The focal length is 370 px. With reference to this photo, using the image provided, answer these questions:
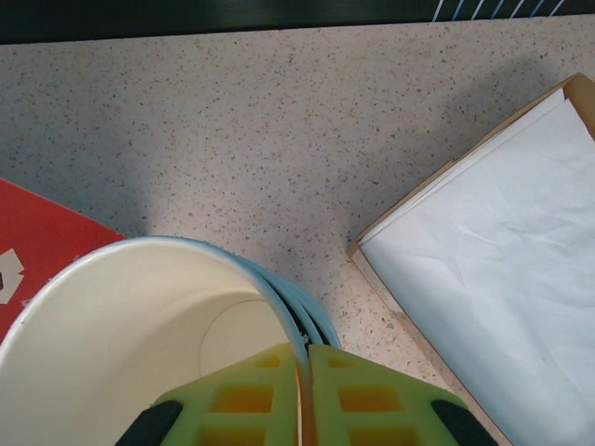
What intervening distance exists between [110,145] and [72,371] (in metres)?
0.27

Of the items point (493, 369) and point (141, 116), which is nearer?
point (493, 369)

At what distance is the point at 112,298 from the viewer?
0.11 meters

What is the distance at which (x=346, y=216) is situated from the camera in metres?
0.30

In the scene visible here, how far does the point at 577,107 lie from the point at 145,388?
341 millimetres

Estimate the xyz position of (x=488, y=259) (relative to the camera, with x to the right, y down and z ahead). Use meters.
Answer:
(0.140, 0.024, 0.266)

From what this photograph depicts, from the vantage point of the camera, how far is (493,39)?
13.31 inches

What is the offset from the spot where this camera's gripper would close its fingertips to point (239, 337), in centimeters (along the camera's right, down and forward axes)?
(-2.8, 1.5, 7.0)

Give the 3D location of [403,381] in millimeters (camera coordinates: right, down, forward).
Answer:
(20, 29, 69)

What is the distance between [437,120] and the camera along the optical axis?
12.61 inches

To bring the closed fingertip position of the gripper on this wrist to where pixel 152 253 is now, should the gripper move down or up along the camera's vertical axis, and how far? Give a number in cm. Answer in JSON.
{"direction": "up", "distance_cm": 2.7}

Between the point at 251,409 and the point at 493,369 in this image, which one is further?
the point at 493,369

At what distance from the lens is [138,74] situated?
343 millimetres

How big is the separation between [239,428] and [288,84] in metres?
0.32

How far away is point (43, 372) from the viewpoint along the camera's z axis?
10.0 cm

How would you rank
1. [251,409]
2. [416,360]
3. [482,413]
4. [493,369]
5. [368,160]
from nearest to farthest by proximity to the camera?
[251,409] → [482,413] → [493,369] → [416,360] → [368,160]

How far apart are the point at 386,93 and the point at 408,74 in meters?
0.03

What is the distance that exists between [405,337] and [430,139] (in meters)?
0.17

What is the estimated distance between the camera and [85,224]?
21.5 cm

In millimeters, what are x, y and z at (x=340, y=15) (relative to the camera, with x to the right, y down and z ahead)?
(39, -198, 338)

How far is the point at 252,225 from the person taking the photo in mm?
304

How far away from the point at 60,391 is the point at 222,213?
0.692 ft

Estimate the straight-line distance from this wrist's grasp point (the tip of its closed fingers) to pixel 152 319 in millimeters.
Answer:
66

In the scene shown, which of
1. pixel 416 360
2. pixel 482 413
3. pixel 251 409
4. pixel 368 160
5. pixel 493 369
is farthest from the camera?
pixel 368 160

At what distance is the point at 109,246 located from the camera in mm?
94

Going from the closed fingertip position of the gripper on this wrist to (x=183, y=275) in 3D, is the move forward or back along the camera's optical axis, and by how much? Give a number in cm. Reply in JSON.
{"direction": "forward", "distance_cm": 2.6}
